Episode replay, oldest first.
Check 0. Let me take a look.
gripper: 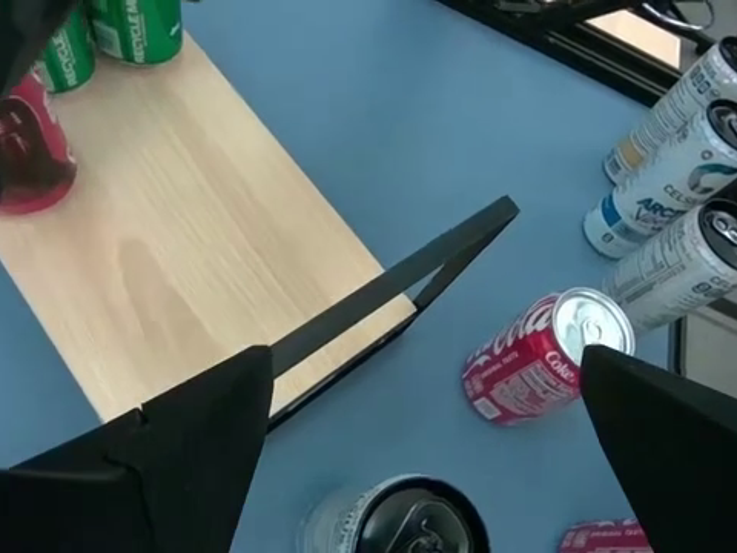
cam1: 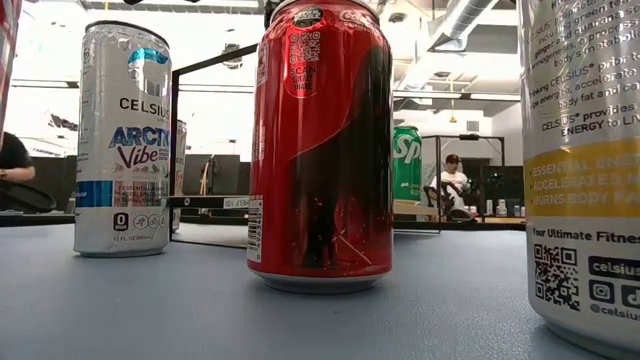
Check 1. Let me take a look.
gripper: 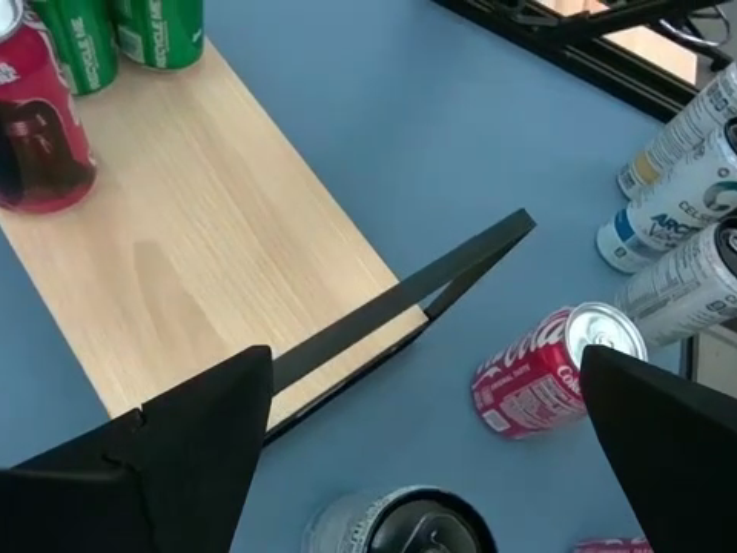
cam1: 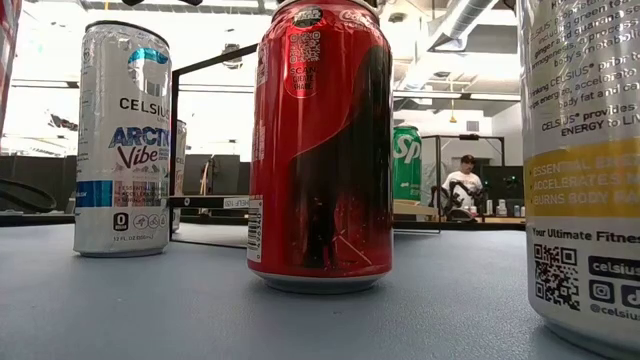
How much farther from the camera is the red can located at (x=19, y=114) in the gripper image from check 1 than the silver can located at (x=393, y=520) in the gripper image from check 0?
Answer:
7.1cm.
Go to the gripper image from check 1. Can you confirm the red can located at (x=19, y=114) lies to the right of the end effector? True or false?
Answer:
False.
